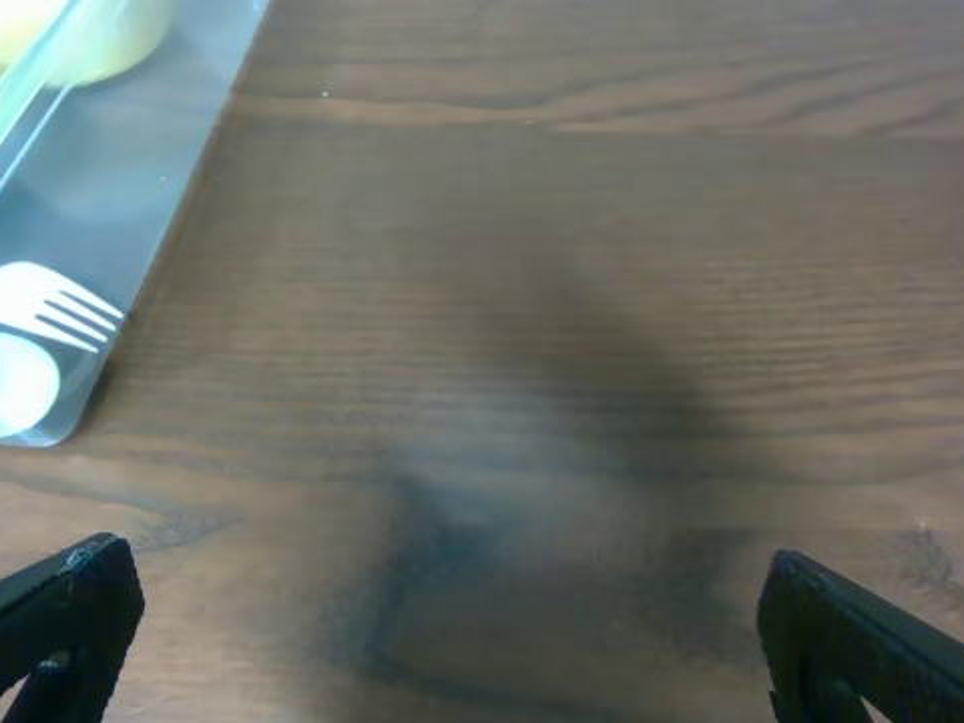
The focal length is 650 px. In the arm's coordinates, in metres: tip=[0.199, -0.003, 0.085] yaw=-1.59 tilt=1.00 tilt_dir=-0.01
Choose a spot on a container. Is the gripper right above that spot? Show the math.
Container: pixel (7, 133)
Where the gripper would land: (448, 681)
Error right in the image ≈ -0.110 m
Error up in the image ≈ 0.114 m
Image right, in the arm's axes = (cos(yaw), sin(yaw)) = (cos(-1.59), sin(-1.59)) = (-0.019, -1.000)
Image up, in the arm's axes = (-sin(yaw), cos(yaw)) = (1.000, -0.019)
Move = error right * image right + error up * image up = -0.110 * (-0.019, -1.000) + 0.114 * (1.000, -0.019) = (0.116, 0.108) m
New position = tip + move = (0.199, -0.003) + (0.116, 0.108) = (0.315, 0.105) m
Distance to move = sqrt(0.116^2 + 0.108^2) = 0.158 m
Lined up (within 0.02 m)? 0.158 >= 0.02, so no
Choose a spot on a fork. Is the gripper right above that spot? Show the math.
Fork: pixel (19, 294)
Where the gripper would land: (448, 681)
Error right in the image ≈ -0.120 m
Error up in the image ≈ 0.092 m
Image right, in the arm's axes = (cos(yaw), sin(yaw)) = (cos(-1.59), sin(-1.59)) = (-0.019, -1.000)
Image up, in the arm's axes = (-sin(yaw), cos(yaw)) = (1.000, -0.019)
Move = error right * image right + error up * image up = -0.120 * (-0.019, -1.000) + 0.092 * (1.000, -0.019) = (0.094, 0.118) m
New position = tip + move = (0.199, -0.003) + (0.094, 0.118) = (0.293, 0.115) m
Distance to move = sqrt(0.094^2 + 0.118^2) = 0.151 m
Lined up (within 0.02 m)? 0.151 >= 0.02, so no
